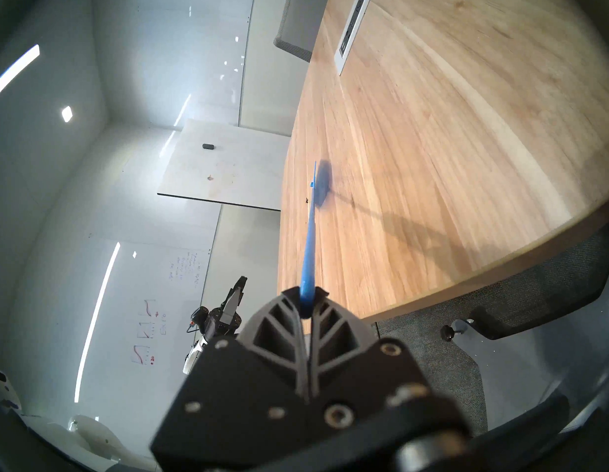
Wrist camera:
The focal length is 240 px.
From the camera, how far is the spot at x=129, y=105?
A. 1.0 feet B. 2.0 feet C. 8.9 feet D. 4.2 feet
C.
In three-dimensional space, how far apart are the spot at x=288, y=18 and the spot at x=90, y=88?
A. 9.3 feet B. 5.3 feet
A.
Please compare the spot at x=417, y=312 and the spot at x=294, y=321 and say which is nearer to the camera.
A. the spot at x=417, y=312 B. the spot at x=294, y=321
B.
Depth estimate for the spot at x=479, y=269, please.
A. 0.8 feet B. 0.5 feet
B.
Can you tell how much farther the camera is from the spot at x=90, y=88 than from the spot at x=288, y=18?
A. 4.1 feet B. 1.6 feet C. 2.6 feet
A.
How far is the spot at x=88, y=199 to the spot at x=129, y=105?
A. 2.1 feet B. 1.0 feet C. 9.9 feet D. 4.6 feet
D.
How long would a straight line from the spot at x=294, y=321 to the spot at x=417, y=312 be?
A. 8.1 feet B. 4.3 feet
B.
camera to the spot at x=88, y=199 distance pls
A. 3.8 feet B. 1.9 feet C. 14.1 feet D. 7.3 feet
D.
